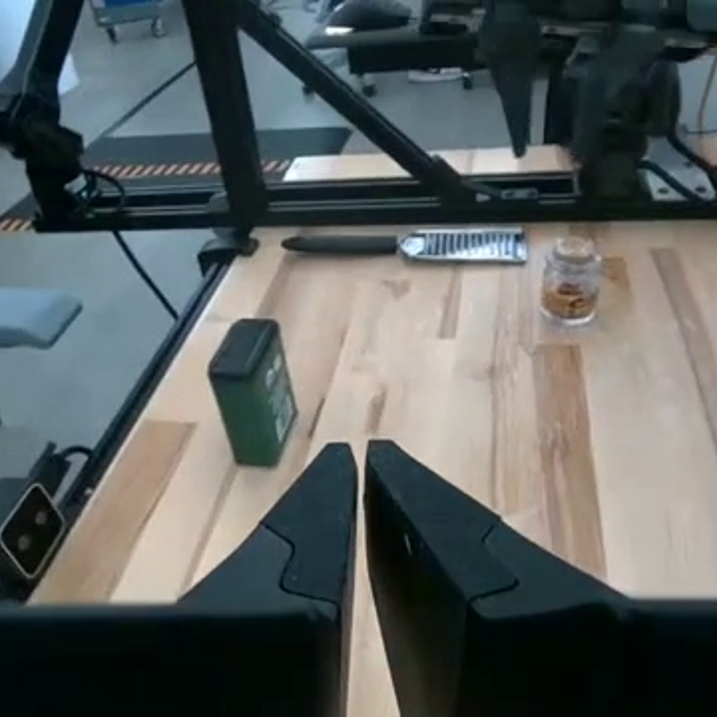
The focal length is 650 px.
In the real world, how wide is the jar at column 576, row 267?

I'd put it at 1.6 in.

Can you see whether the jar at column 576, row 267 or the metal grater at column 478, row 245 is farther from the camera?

The metal grater lies farther out.

